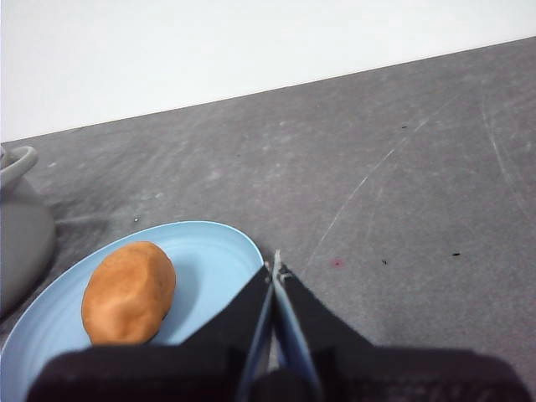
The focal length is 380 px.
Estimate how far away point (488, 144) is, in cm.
40.1
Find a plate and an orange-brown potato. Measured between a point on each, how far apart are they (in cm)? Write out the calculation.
Plate: pixel (214, 259), depth ~ 34.0 cm
Orange-brown potato: pixel (127, 299), depth ~ 25.0 cm
Gap in the image plane ~ 4.5 cm
Depth gap = 34.0 - 25.0 = 9.0 cm
Distance = sqrt(gap in the image plane**2 + depth gap**2) = sqrt(4.5**2 + 9.0**2) = 10.1 cm
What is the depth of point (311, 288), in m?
0.292
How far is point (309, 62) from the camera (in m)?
0.727
